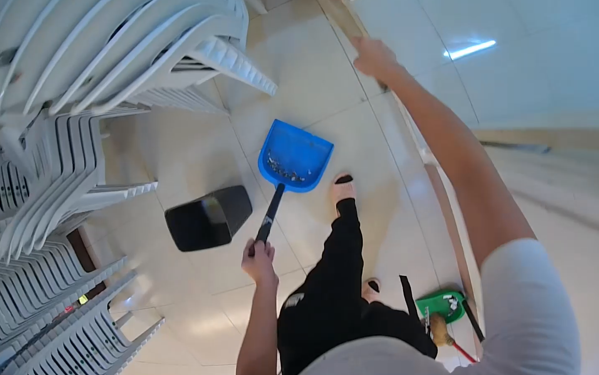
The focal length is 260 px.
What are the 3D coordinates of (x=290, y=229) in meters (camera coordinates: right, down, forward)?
(-0.042, 0.194, 1.187)

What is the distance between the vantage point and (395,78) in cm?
35.4

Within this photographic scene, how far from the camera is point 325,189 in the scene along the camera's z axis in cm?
115.1

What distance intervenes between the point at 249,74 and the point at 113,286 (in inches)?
59.64

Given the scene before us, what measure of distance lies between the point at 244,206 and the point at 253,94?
0.520 meters

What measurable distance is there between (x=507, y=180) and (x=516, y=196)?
0.045m

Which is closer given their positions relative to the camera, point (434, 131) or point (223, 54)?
point (434, 131)

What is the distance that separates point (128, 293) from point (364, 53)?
6.700ft

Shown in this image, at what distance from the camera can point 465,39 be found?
31.43 inches

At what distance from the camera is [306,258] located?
1171 millimetres

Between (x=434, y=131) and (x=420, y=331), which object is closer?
(x=434, y=131)

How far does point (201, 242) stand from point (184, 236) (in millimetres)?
70

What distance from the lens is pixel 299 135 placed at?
1.028 m

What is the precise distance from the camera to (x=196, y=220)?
37.35 inches

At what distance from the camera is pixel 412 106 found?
338 millimetres

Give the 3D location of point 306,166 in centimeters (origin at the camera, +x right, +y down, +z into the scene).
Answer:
(2.9, -8.8, 108.9)

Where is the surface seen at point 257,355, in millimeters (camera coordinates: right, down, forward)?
(-84, 307, 387)

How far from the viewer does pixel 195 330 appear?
1.401m

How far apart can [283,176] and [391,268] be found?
0.678 metres

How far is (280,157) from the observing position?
3.556 ft
